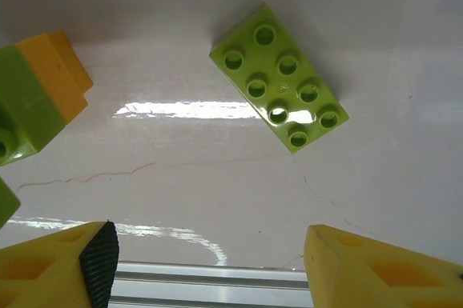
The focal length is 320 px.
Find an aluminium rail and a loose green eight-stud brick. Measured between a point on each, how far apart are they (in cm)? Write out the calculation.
Aluminium rail: pixel (215, 288), depth ≈ 23.4 cm
Loose green eight-stud brick: pixel (279, 77), depth ≈ 13.7 cm
Gap across the image ≈ 14.5 cm
Depth gap = 23.4 - 13.7 = 9.7 cm
Total distance = √(gap across the image² + depth gap²) = √(14.5² + 9.7²) = 17.4 cm
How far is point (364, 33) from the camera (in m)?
0.144
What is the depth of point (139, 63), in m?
0.159
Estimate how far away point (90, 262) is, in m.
0.076
